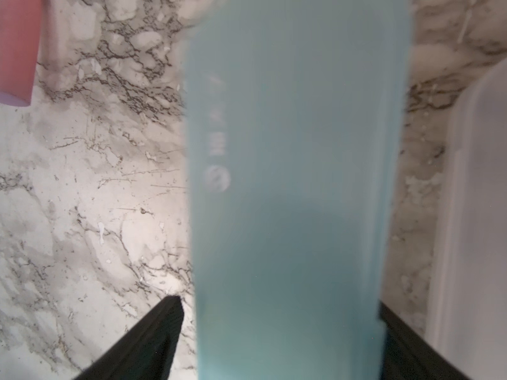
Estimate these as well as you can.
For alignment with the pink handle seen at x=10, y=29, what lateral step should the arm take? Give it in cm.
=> 17.9cm to the left.
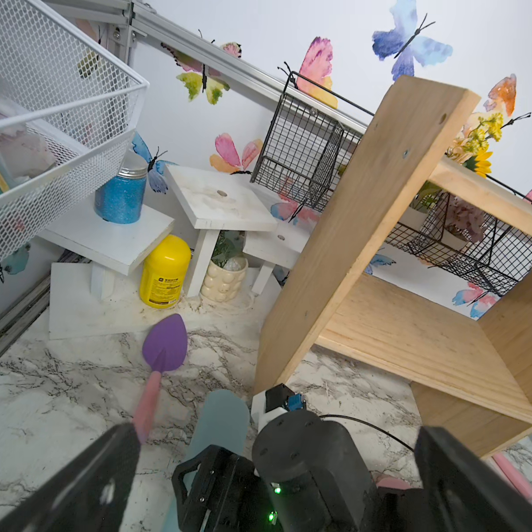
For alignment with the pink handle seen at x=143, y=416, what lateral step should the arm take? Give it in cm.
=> 17.5cm to the left.
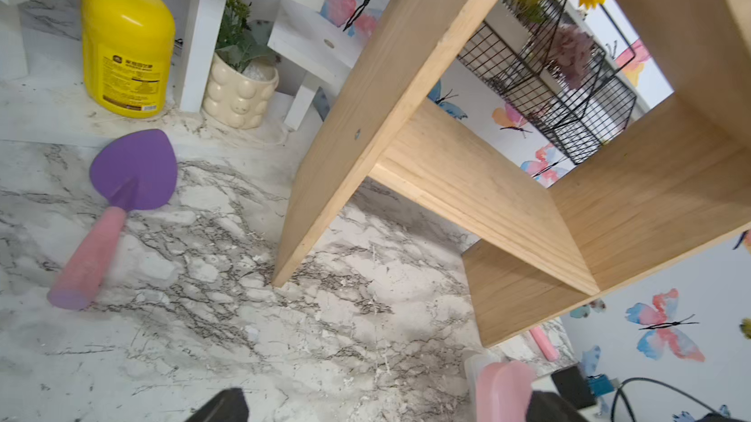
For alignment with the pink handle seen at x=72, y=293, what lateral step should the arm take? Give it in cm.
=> 24.0cm to the left.
